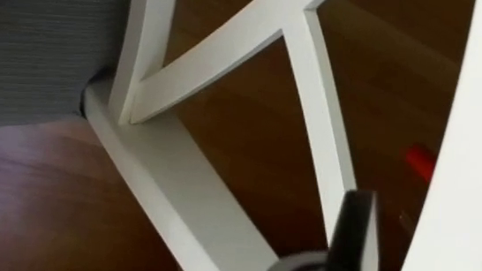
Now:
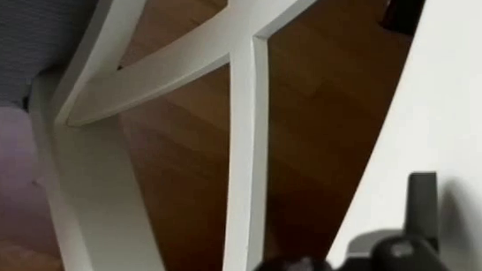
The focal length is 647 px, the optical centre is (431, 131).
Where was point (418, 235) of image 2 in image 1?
on the gripper
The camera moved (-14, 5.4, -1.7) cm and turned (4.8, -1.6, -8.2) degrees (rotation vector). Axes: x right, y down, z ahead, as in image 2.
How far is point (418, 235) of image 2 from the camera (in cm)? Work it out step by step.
In image 1: it moves with the camera, so can't triangulate
Estimated depth: about 13.1 cm
